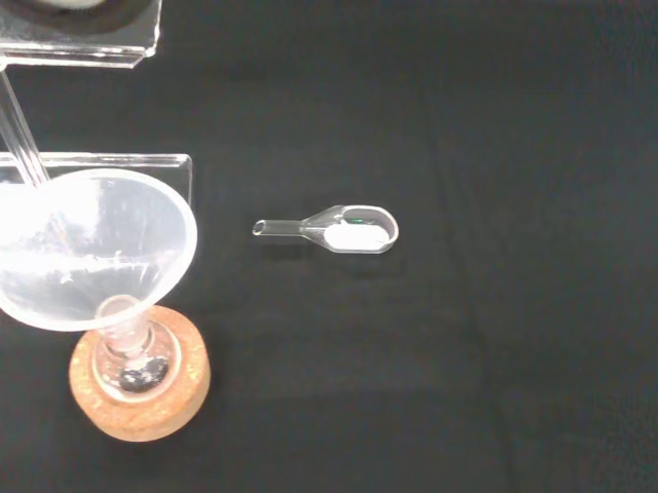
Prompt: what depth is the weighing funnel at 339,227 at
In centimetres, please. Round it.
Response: ~48 centimetres

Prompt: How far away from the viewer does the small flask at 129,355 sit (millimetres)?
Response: ~366 millimetres

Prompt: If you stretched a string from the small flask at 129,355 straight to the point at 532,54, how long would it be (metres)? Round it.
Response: ~0.47 metres

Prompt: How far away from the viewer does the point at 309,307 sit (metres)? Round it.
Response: ~0.45 metres

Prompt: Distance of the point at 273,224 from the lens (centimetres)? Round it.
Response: ~48 centimetres

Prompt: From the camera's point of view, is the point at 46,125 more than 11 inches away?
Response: yes

